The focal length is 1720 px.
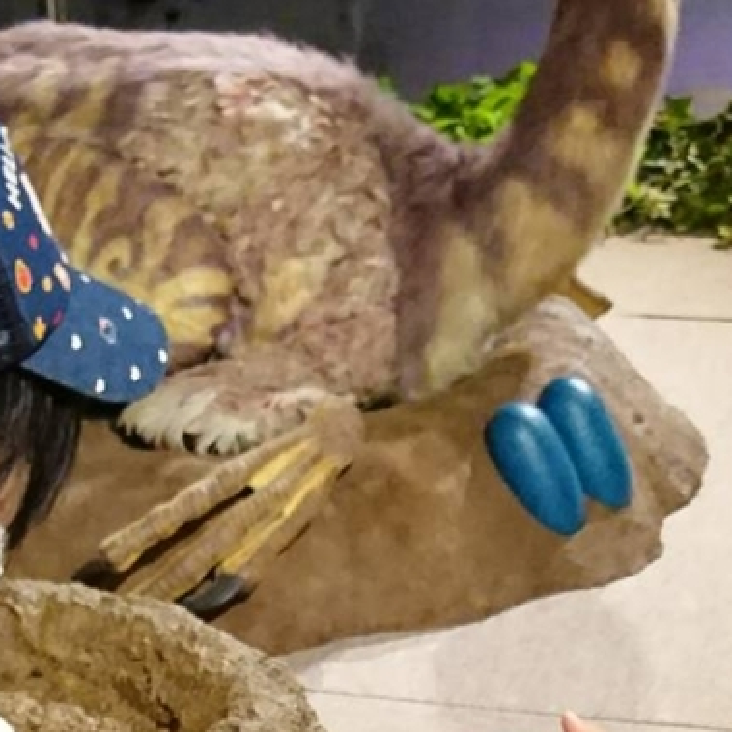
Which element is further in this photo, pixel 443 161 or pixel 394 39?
pixel 394 39

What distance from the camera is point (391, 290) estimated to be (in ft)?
8.06

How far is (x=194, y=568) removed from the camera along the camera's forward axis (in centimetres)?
216

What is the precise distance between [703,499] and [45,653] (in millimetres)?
1174

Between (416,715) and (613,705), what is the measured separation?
0.25m

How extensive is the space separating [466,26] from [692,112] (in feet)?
3.48

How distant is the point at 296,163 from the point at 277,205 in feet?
0.23

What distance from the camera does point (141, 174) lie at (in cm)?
241

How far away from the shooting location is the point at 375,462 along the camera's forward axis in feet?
7.70

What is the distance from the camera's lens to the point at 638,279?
11.4ft

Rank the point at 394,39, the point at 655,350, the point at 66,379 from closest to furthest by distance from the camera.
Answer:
the point at 66,379
the point at 655,350
the point at 394,39

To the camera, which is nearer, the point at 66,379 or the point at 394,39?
the point at 66,379

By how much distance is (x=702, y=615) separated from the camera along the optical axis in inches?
91.7

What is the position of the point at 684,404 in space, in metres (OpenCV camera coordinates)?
(0.54, 0.07, 2.92)

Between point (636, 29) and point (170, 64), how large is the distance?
0.67 meters

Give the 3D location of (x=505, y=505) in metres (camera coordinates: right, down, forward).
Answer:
(0.19, 0.19, 2.35)

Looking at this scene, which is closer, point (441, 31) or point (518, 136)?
point (518, 136)

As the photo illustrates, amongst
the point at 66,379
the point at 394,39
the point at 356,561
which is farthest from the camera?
the point at 394,39

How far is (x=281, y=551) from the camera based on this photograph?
88.0 inches

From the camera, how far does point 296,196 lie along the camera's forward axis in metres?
2.41

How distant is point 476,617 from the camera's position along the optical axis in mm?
2283

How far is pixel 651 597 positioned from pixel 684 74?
2608mm

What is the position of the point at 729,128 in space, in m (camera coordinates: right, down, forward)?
(0.80, -0.52, 3.82)
